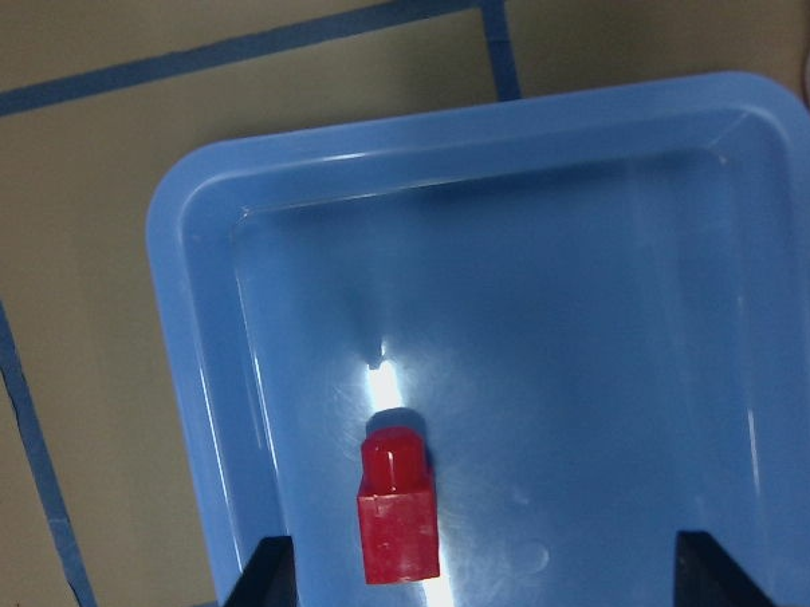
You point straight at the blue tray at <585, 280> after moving 5 centimetres right and 6 centimetres up.
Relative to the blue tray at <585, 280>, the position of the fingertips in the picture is lower.
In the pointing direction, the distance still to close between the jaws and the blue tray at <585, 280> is 12 centimetres.
